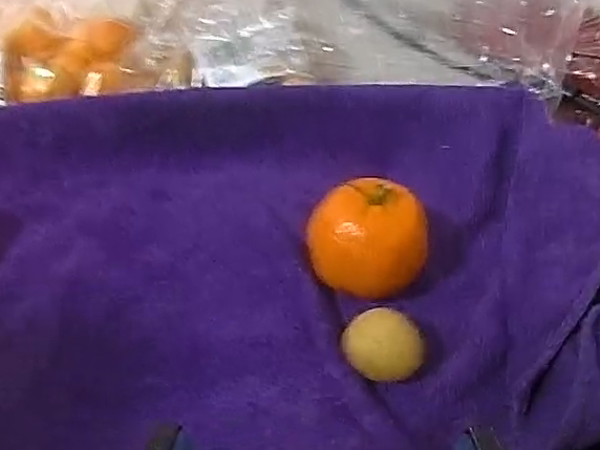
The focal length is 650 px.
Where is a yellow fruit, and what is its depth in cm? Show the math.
Location: (383, 342)
Opposite edges: (355, 317), (412, 374)
Span in pixels = sqrt((412 - 355)^2 + (374 - 317)^2) = 81 px
Actual span: about 2.6 cm
Distance = focal length * actual span / span in pixels = 650 * 2.6 / 81 = 20.9 cm
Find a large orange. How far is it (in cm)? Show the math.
Location: (365, 238)
Opposite edges: (305, 238), (427, 238)
Span in pixels = 427 - 305 = 122 px
Actual span: about 4.3 cm
Distance = focal length * actual span / span in pixels = 650 * 4.3 / 122 = 22.9 cm
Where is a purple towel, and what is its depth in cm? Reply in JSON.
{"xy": [138, 285], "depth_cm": 24.7}
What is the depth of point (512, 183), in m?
0.255
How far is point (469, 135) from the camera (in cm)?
26.8
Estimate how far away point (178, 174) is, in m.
0.288
